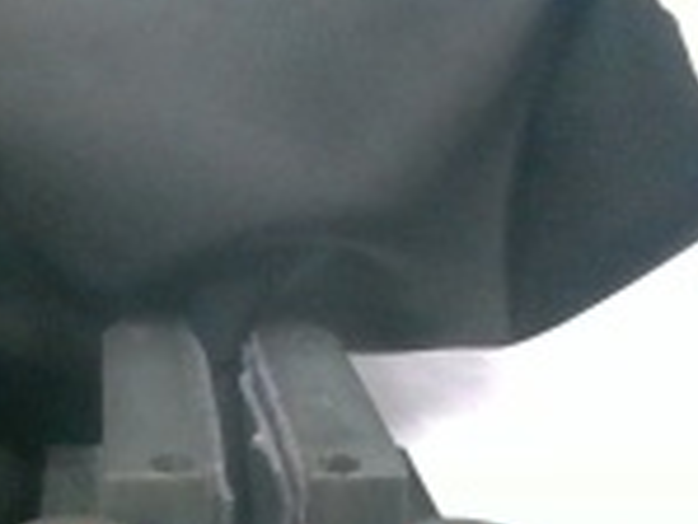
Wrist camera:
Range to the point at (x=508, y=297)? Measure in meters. approximately 0.143 meters
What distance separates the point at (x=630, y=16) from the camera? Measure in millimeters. approximately 133 millimeters
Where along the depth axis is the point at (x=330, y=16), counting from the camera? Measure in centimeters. approximately 13.7 centimeters
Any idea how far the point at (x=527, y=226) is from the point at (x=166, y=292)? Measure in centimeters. approximately 4.9 centimeters
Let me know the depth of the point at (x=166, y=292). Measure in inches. approximately 4.7 inches
